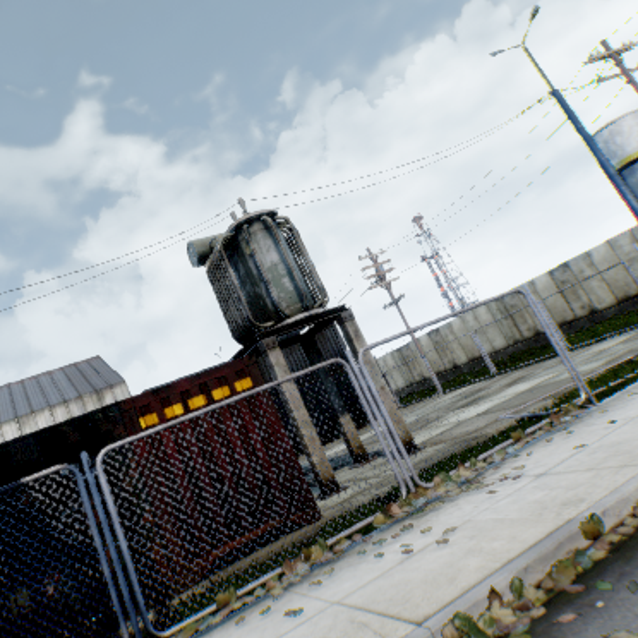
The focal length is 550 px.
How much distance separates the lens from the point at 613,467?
6.13m

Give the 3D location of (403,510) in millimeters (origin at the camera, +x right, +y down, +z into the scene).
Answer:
(997, 2391, 7470)

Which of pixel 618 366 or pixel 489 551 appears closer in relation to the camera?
pixel 489 551

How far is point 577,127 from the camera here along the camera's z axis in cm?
1794

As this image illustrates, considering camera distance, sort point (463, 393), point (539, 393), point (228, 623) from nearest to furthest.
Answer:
point (228, 623), point (539, 393), point (463, 393)

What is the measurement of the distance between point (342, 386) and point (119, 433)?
21790mm

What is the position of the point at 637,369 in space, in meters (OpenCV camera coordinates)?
(5.93, 0.89, 11.63)

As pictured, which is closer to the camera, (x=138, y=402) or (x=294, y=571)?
(x=294, y=571)

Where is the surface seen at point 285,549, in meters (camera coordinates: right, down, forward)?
(-0.61, 3.56, 8.97)

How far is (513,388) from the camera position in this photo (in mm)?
17772

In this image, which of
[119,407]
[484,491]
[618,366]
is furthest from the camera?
[618,366]

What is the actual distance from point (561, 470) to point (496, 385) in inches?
599

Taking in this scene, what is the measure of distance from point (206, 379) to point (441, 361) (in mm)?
32667

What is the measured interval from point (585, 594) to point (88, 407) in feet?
168

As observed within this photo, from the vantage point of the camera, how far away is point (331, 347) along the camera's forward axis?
110 feet

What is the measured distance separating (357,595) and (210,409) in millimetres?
2655

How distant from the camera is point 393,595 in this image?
5.01m

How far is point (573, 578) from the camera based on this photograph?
4.58 m

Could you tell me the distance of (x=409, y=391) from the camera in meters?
44.6

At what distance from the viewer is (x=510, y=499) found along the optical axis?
6.43m

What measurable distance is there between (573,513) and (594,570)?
724 millimetres

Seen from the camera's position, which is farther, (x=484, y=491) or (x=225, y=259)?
(x=225, y=259)

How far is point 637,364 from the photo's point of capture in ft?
40.3
